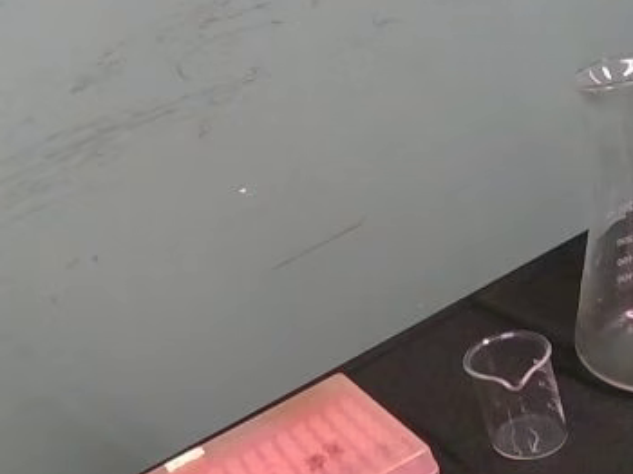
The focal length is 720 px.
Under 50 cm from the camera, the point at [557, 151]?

no

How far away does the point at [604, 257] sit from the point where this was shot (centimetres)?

It's 36.0 cm away.

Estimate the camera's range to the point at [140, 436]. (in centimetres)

67.1 cm, roughly.

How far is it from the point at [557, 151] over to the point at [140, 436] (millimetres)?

About 530 mm apart.

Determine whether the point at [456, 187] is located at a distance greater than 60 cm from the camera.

yes

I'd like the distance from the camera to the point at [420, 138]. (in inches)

Its depth is about 29.0 in.

